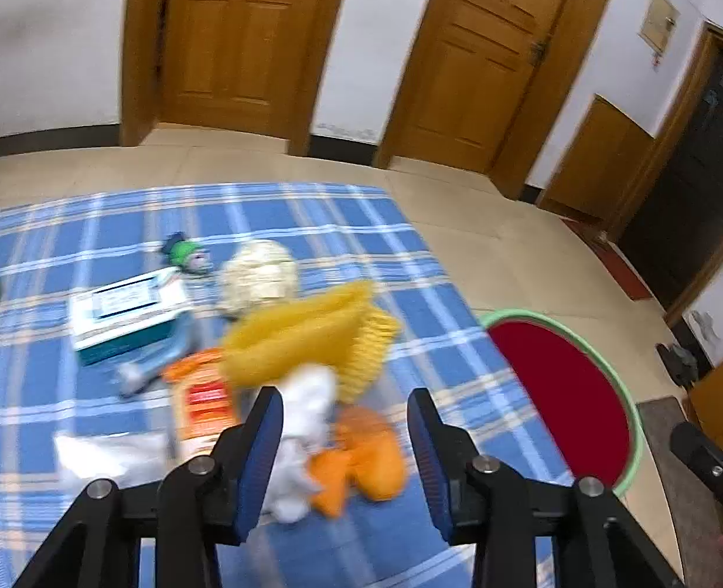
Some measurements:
- If I'm looking through this camera, how far away is the box seen at (126,315)? A rough figure will do.
- 20 cm
- how much further back is pixel (602,63) compared to pixel (121,65)
A rough figure will do.
- 29 cm
- Is pixel (173,413) nearer than 40 cm to the camera or not?
- yes
- What's the range from the camera to pixel (126,183)? A rough figure will do.
- 123 cm
- Please compare pixel (307,39) and pixel (465,511) and say which is nearer to the camera.
- pixel (465,511)
